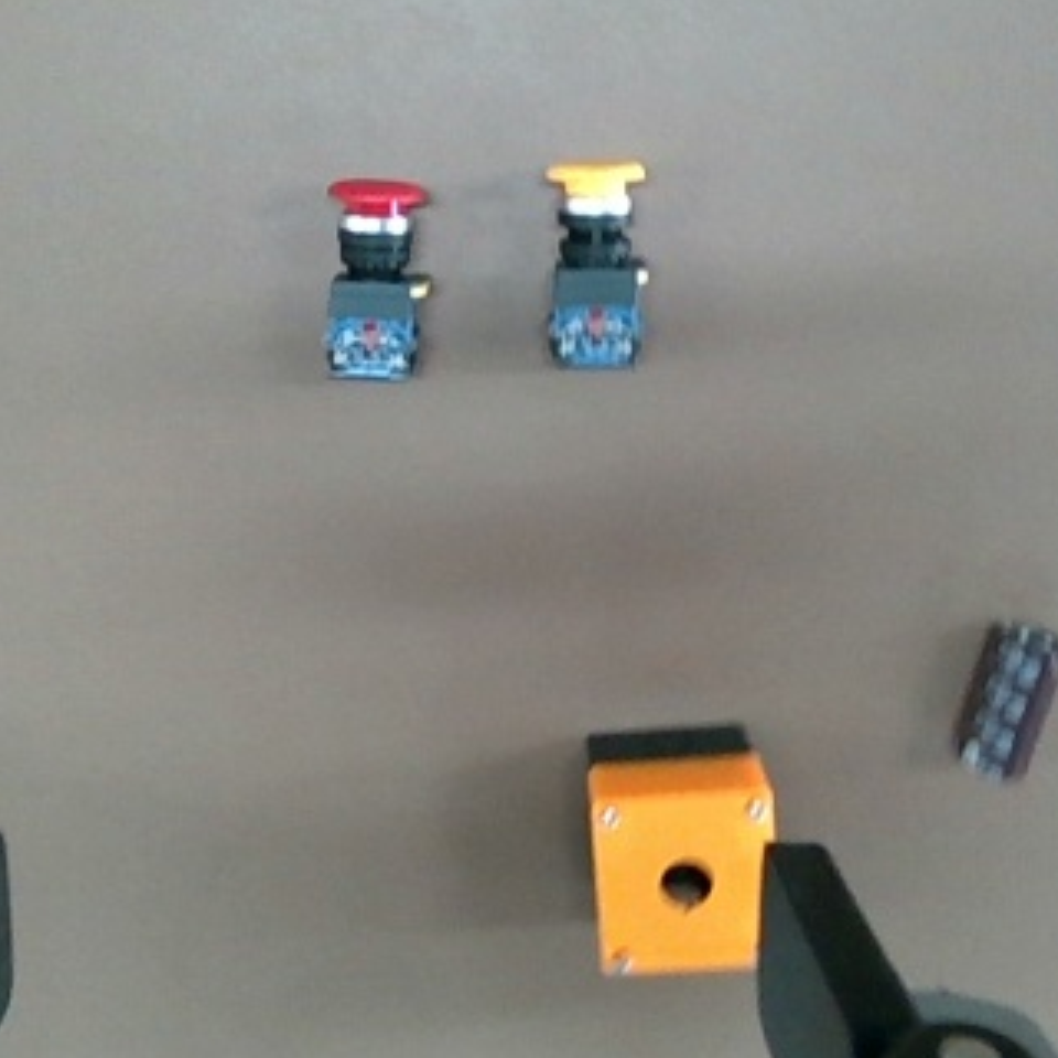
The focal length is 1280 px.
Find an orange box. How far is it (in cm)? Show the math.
Pixel: (682, 824)
Endpoints: (677, 731), (688, 969)
Size in the image = √((688 − 677)² + (969 − 731)²) = 238 px
Actual size ≈ 9.6 cm
Depth = focal length × actual size / size in the image = 1280 × 9.6 / 238 = 51.6 cm
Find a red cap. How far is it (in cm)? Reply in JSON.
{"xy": [365, 196], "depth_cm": 49.5}
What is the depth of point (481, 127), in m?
0.519
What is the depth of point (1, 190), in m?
0.530
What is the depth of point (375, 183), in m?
0.513
